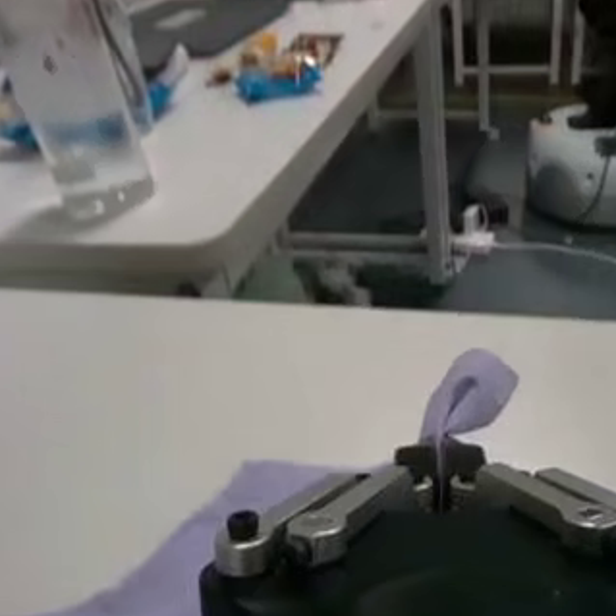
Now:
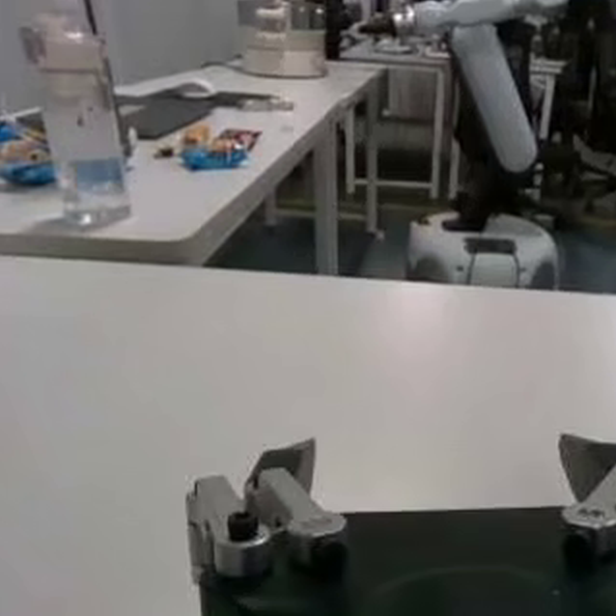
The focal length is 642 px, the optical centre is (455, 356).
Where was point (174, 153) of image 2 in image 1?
[231, 78]
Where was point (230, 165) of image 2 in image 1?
[300, 90]
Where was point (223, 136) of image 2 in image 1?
[293, 46]
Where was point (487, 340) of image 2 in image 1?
out of view
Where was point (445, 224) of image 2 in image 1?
[571, 122]
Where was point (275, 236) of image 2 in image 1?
[377, 143]
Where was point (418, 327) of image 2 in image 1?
[597, 450]
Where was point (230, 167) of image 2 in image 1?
[299, 93]
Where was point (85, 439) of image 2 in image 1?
out of view
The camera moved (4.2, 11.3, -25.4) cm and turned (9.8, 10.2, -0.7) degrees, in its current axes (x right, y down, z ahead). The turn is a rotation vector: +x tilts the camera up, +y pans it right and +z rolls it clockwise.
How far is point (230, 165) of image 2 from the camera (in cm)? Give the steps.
Match in image 1: (300, 90)
Lens distortion: small
With the camera's turn undone = (300, 90) rotated by (-9.8, -10.2, 0.7) degrees = (187, 197)
Disparity in x = 187 - 230 = -43 px
Pixels from centre = 187 - 455 = -268 px
Depth = (focal length · move right - pixels from centre · move ahead) / disparity = (642 · 4.2 - (-268) · (-25.4)) / (-43) = (2696.4 - 6807.2) / (-43) = -4110.8 / (-43) = 95.6 cm
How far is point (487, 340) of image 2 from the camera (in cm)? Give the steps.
Match in image 1: out of view, so can't triangulate
Depth ≈ 51.6 cm
